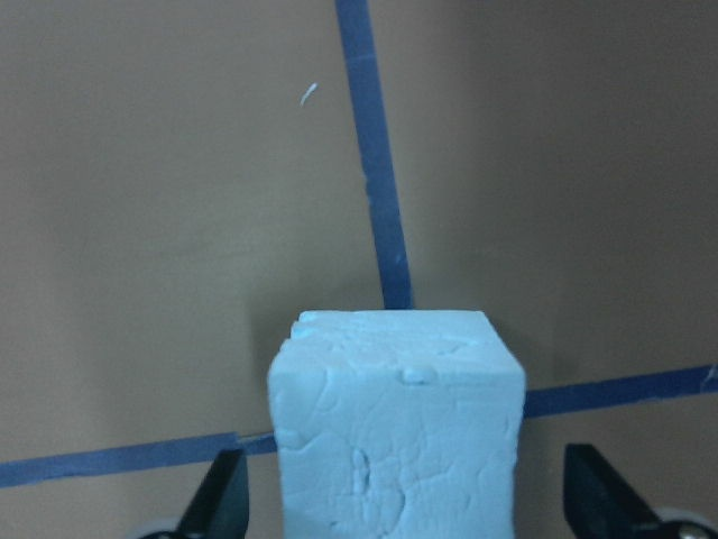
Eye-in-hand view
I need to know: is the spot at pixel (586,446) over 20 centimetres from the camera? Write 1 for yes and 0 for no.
0
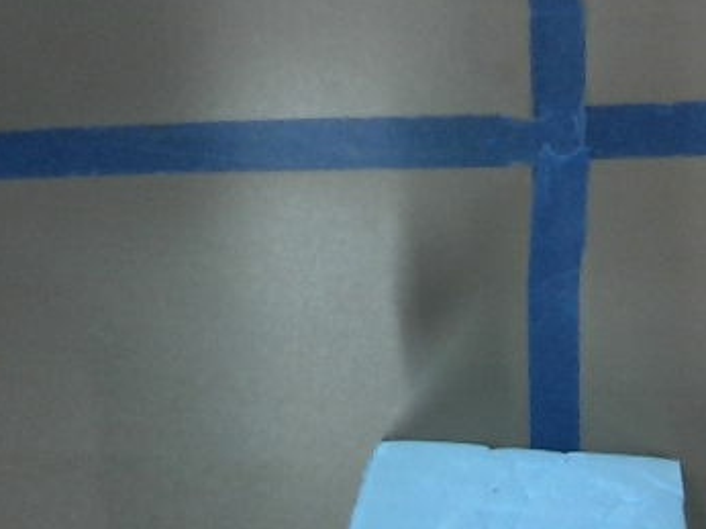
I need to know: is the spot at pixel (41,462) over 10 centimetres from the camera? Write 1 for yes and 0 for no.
1
